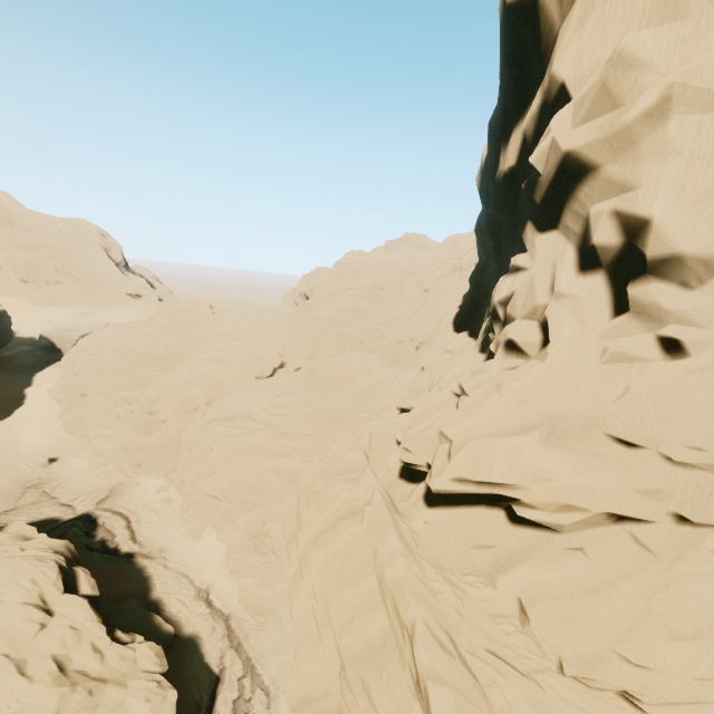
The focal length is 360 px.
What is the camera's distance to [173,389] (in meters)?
36.8

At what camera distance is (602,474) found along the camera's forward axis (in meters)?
7.21

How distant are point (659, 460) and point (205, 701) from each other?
2454 centimetres

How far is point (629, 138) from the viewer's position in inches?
237

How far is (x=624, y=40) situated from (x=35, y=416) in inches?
2394

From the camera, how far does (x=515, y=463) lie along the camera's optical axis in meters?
7.28

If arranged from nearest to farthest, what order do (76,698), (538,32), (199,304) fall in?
(538,32), (76,698), (199,304)

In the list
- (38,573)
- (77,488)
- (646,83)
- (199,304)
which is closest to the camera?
(646,83)

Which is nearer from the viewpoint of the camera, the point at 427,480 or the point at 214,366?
the point at 427,480

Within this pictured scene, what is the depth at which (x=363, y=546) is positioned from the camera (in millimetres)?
9188

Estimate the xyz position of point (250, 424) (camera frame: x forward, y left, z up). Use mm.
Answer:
(30172, 9004, -5704)

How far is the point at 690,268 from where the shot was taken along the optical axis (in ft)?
20.7

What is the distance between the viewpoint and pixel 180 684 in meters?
19.3

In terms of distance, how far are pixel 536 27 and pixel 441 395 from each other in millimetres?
8802

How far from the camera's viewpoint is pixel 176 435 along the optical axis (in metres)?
36.6

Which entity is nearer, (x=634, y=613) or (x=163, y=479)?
(x=634, y=613)

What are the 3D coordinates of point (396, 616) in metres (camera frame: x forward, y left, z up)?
(7.47, -0.83, -5.43)

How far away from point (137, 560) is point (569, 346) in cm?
3276

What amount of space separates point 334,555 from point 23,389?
61.0m

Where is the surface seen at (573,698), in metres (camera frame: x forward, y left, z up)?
(6.54, -3.97, -6.26)

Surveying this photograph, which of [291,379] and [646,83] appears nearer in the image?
[646,83]

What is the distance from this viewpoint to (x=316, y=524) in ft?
35.4

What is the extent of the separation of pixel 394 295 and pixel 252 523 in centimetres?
2899
